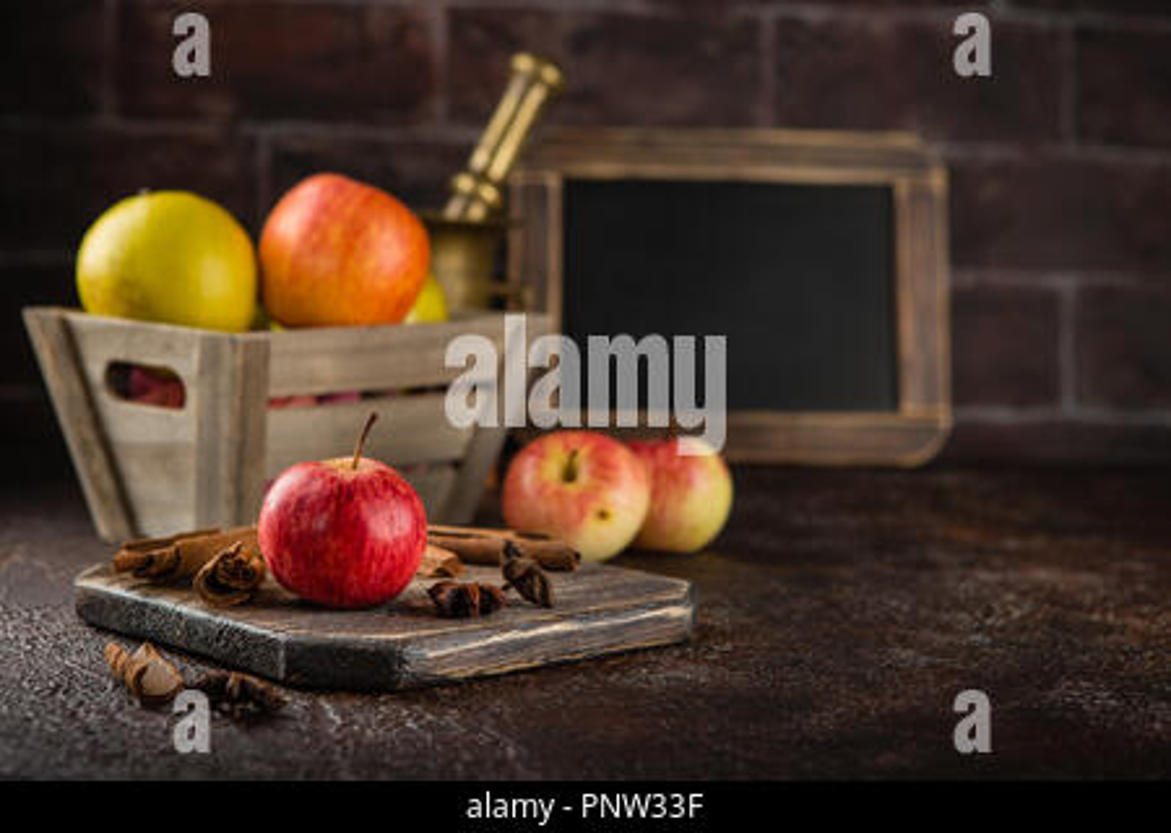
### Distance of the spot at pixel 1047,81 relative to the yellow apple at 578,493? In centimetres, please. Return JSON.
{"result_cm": 57}

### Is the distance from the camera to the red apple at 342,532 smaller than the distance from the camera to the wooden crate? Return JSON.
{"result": true}

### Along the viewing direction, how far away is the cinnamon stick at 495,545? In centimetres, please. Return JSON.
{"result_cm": 95}

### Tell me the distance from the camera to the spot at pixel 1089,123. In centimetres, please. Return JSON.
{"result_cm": 144}

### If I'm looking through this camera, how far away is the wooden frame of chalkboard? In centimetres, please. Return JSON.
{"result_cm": 140}

